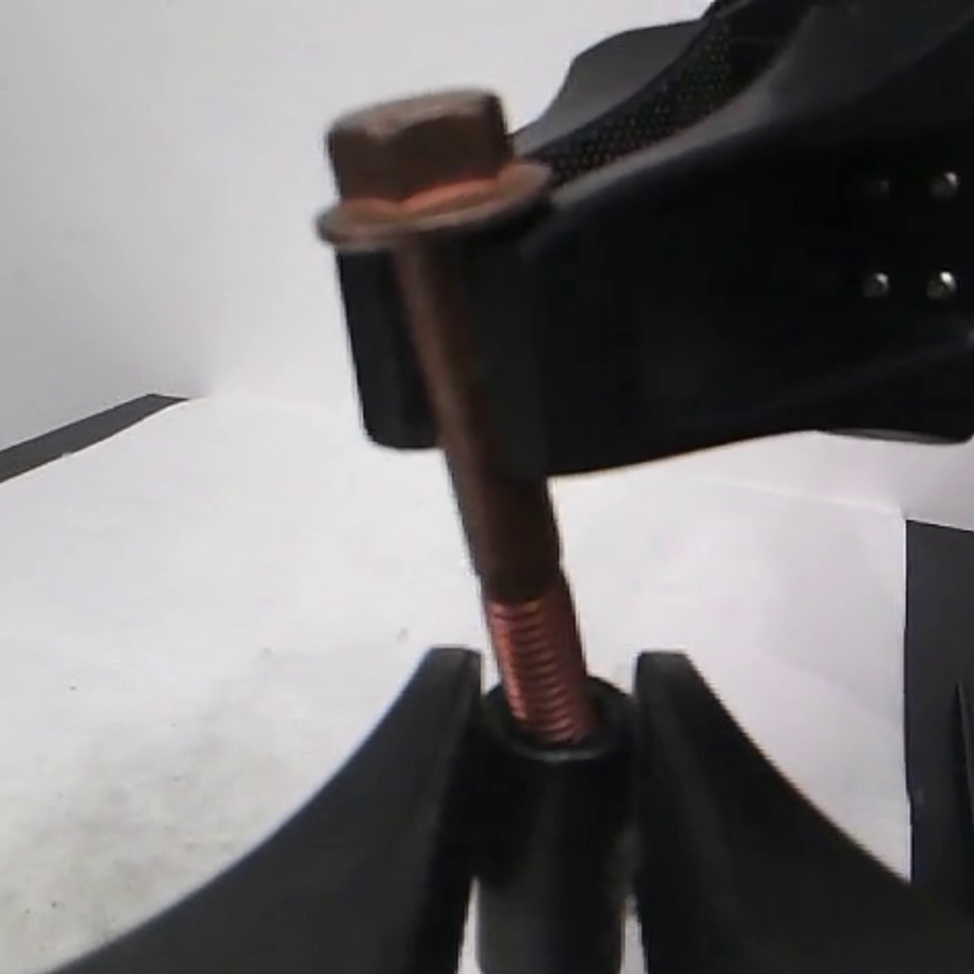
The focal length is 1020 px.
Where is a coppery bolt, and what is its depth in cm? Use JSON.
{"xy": [399, 149], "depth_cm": 8.4}
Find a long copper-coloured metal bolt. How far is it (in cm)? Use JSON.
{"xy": [430, 174], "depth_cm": 8.5}
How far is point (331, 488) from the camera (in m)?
0.738
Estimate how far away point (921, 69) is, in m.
0.106
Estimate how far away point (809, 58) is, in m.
0.110
